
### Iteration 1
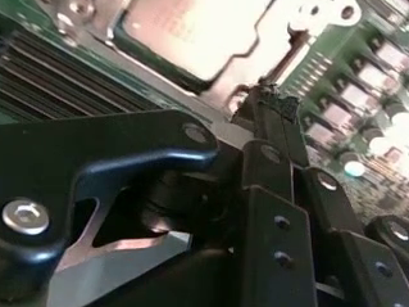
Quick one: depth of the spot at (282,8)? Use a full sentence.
In this image, the depth of the spot at (282,8) is roughly 175 millimetres.
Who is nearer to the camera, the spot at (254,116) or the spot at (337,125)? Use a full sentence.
In this photo, of the spot at (254,116) and the spot at (337,125), the one closer to the camera is the spot at (254,116).
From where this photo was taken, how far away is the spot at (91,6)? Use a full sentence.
The photo places the spot at (91,6) at a depth of 180 millimetres.

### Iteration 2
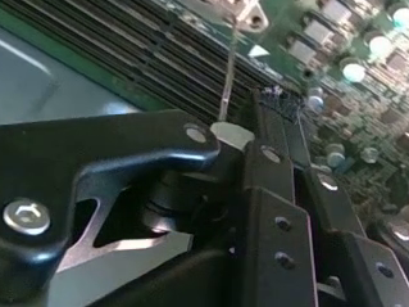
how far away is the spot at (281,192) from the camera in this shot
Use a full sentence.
As far as I can tell, the spot at (281,192) is 108 millimetres from the camera.
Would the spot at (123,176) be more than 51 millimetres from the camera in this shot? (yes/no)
Yes.
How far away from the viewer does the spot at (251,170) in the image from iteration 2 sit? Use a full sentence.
Along the camera's viewing axis, the spot at (251,170) in the image from iteration 2 is 112 millimetres out.
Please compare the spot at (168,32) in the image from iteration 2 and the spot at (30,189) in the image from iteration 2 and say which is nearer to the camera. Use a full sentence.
When the spot at (168,32) in the image from iteration 2 and the spot at (30,189) in the image from iteration 2 are compared by distance to the camera, the closer is the spot at (30,189) in the image from iteration 2.

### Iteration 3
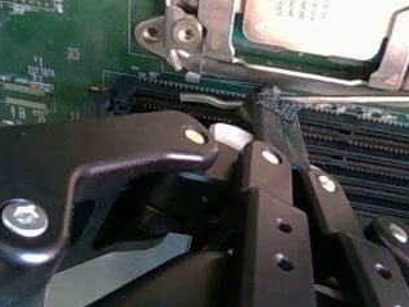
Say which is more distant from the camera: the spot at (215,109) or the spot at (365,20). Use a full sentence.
Depth comparison of the spot at (215,109) and the spot at (365,20): the farther is the spot at (215,109).
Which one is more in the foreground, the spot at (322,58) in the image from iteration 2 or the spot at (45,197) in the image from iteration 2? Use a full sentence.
Comparing the spot at (322,58) in the image from iteration 2 with the spot at (45,197) in the image from iteration 2, the nearer to the camera is the spot at (45,197) in the image from iteration 2.
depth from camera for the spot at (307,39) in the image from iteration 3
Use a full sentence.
The distance from the camera to the spot at (307,39) in the image from iteration 3 comes out to 138 millimetres.

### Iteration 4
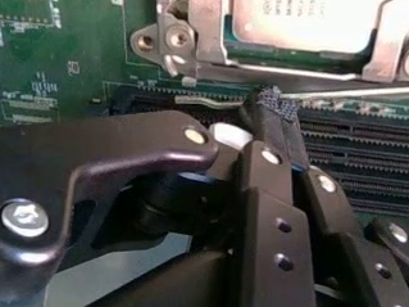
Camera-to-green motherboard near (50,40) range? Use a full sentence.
Relative to the camera, the green motherboard near (50,40) sits at a depth of 166 millimetres.
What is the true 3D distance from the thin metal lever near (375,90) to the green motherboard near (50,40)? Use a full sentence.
In the real scene, the thin metal lever near (375,90) and the green motherboard near (50,40) are separated by 103 millimetres, point to point.
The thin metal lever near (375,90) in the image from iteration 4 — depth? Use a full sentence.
The thin metal lever near (375,90) in the image from iteration 4 lies at roughly 149 millimetres from the camera.

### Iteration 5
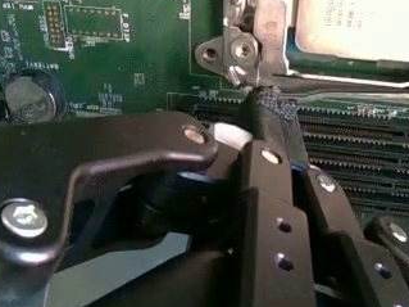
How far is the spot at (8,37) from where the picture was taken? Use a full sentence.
Seen from the camera, the spot at (8,37) lies at a depth of 184 millimetres.
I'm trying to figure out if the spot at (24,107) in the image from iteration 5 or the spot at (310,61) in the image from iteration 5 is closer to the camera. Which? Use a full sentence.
Checking the spot at (24,107) in the image from iteration 5 against the spot at (310,61) in the image from iteration 5, the one with less depth is the spot at (310,61) in the image from iteration 5.
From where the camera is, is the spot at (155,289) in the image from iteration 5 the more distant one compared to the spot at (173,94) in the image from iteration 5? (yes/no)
No.
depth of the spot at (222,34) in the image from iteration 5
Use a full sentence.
The distance from the camera to the spot at (222,34) in the image from iteration 5 is 165 millimetres.
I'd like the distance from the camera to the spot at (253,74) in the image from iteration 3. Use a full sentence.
The photo places the spot at (253,74) in the image from iteration 3 at a depth of 154 millimetres.
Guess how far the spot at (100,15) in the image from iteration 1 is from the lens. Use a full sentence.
The photo places the spot at (100,15) in the image from iteration 1 at a depth of 181 millimetres.
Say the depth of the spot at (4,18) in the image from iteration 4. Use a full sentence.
The spot at (4,18) in the image from iteration 4 appears at a camera distance of 165 millimetres.
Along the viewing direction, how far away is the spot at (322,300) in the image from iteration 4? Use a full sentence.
Relative to the camera, the spot at (322,300) in the image from iteration 4 sits at a depth of 90 millimetres.
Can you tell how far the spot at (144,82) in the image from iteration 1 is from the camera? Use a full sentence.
The spot at (144,82) in the image from iteration 1 is at a depth of 201 millimetres.
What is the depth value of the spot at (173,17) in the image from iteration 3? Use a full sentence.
The range from the camera to the spot at (173,17) in the image from iteration 3 is 145 millimetres.
